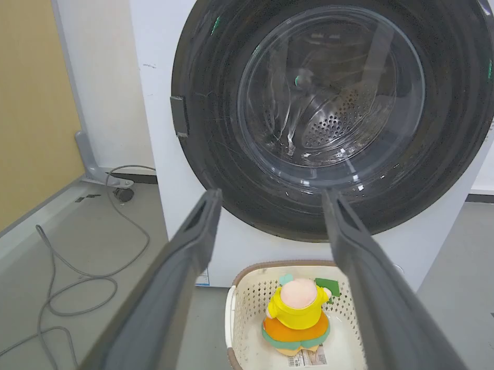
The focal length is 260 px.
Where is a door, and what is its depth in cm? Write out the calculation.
Location: (457, 130)
Edges: (173, 121), (490, 121)
Size in pixels = 490 − 173 = 317 px
Real size ≈ 49.1 cm
Depth = focal length × real size / size in pixels = 260 × 49.1 / 317 = 40.3 cm
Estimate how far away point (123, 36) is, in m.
0.842
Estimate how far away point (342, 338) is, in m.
0.573
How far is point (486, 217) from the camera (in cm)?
102.1
